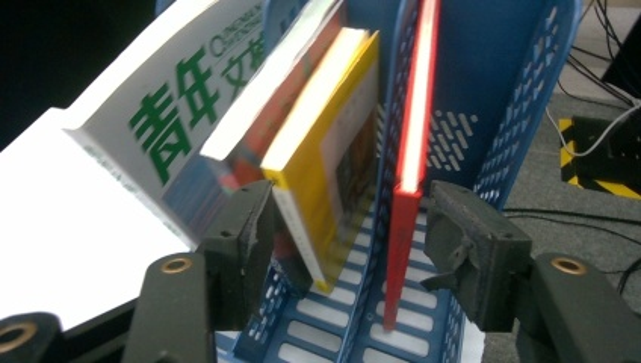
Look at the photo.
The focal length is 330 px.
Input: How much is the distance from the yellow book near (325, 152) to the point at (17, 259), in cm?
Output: approx. 47.6 cm
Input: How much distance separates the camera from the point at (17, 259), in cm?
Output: approx. 43.9 cm
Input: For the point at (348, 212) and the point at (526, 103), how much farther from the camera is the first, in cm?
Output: approx. 11.9 cm
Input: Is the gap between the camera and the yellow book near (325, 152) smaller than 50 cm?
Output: yes
